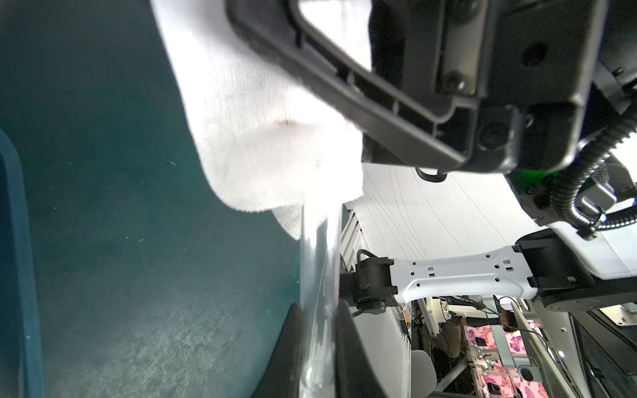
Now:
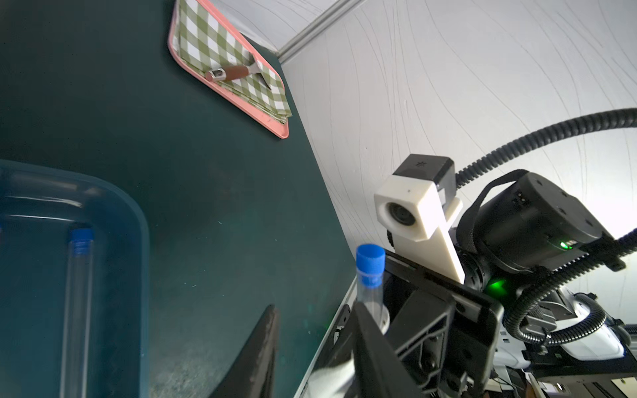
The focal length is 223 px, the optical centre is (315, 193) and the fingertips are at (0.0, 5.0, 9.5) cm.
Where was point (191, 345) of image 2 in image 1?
[145, 309]
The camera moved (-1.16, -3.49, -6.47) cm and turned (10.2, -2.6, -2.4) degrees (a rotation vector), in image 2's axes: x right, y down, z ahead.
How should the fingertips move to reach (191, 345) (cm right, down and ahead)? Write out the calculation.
In image 1: (145, 309)
Lens distortion: small
Without the rotation = (145, 309) rotated by (-10.2, 2.6, 2.4) degrees = (137, 352)
Disparity in x = 137 − 191 = -54 px
Pixels from centre = 137 − 315 = -178 px
Depth = (focal length × move right − pixels from centre × move ahead) / disparity = (223 × (-1.16) − (-178) × (-6.47)) / (-54) = (-258.68 − 1151.66) / (-54) = -1410.34 / (-54) = 26.1 cm
Right of the camera ≈ -14.5 cm
Down from the camera ≈ 16.7 cm
From the fingertips = (right, down, depth) − fingertips = (-14.5, 16.7, 26.1) − (0.0, 5.0, 9.5) = (-14.5, 11.7, 16.6) cm
If I closed now, would that point be between the fingertips? no
